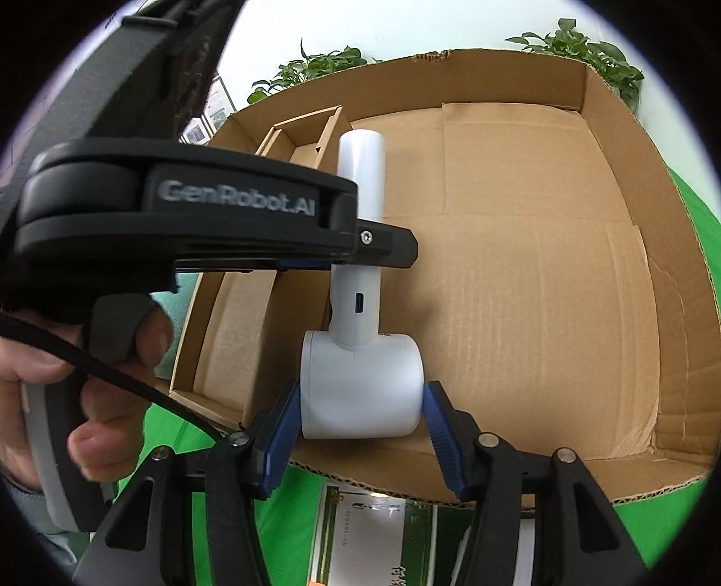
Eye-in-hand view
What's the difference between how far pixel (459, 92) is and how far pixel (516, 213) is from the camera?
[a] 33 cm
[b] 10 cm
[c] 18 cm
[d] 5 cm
[d] 5 cm
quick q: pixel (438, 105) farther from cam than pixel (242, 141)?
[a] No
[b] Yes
[a] No
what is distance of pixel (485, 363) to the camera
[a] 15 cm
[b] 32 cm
[a] 15 cm
